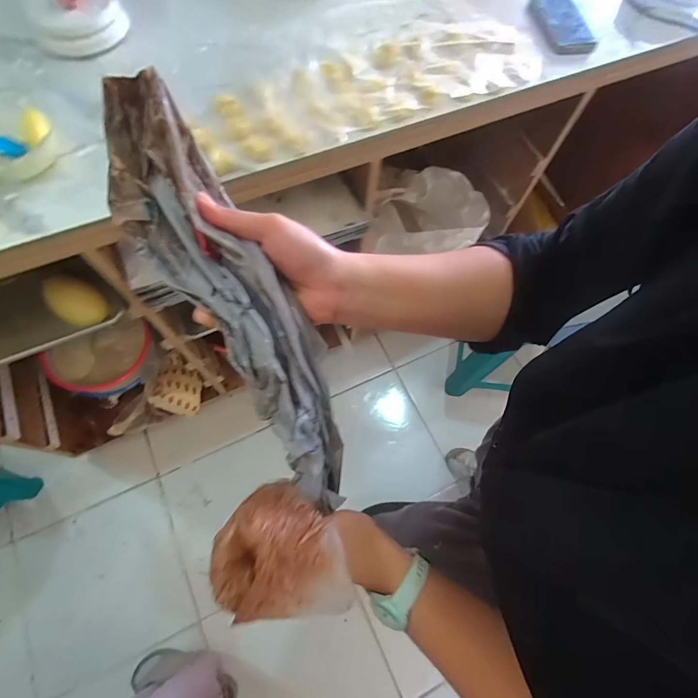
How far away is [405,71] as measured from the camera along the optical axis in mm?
586

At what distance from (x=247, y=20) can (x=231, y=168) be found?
310 millimetres

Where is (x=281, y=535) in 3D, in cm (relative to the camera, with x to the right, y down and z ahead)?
(-4.4, 12.3, 25.3)

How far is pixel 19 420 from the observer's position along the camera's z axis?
2.883ft

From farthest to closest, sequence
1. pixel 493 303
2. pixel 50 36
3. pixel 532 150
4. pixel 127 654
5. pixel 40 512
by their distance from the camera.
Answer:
1. pixel 40 512
2. pixel 127 654
3. pixel 532 150
4. pixel 50 36
5. pixel 493 303

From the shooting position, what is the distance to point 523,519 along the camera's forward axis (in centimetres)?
31.3

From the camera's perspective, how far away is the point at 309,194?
2.339ft

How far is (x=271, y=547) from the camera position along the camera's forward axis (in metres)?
0.246

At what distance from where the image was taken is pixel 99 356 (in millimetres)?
1002

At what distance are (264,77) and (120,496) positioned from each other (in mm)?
1114

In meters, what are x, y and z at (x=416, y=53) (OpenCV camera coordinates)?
(0.106, -0.467, 0.606)

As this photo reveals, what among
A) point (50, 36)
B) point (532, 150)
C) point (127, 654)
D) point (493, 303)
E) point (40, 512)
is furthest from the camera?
point (40, 512)

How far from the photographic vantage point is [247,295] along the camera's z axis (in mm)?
260

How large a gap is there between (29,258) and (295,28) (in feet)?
1.794

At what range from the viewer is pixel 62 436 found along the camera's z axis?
3.379ft

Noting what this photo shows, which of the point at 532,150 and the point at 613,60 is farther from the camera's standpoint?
the point at 532,150

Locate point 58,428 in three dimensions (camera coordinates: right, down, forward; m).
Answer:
(-0.770, 0.210, 1.019)

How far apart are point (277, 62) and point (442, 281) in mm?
503

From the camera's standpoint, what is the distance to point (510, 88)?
0.599 m

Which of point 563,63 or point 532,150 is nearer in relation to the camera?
point 563,63

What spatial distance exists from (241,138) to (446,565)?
0.645m

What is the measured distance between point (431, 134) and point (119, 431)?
108.2 centimetres
